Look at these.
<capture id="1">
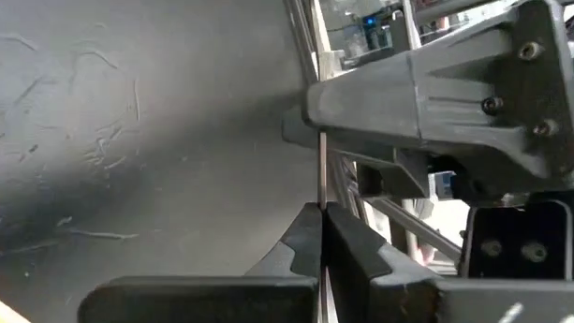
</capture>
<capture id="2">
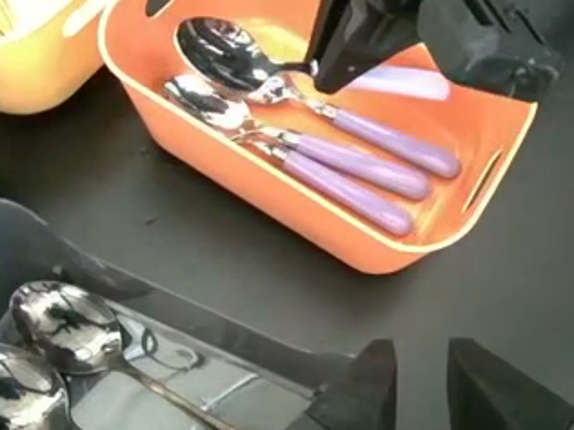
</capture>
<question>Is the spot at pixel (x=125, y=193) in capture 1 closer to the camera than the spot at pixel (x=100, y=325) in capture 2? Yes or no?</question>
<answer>yes</answer>
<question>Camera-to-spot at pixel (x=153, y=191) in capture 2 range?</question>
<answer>approx. 35.1cm</answer>
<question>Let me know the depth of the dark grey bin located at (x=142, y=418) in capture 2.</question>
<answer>approx. 29.7cm</answer>
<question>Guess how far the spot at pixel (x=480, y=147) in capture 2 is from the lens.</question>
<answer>approx. 34.8cm</answer>
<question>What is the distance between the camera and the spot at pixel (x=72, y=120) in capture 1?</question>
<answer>approx. 17.3cm</answer>
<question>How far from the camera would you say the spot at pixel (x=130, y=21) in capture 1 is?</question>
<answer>approx. 21.5cm</answer>
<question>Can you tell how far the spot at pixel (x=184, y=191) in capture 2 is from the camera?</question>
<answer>approx. 35.2cm</answer>
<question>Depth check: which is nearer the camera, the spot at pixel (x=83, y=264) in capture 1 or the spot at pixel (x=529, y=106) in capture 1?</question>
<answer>the spot at pixel (x=529, y=106) in capture 1</answer>
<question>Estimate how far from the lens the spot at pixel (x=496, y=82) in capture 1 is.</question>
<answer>approx. 10.0cm</answer>
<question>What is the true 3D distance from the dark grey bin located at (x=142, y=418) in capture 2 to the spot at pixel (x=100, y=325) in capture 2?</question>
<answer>approx. 5.1cm</answer>
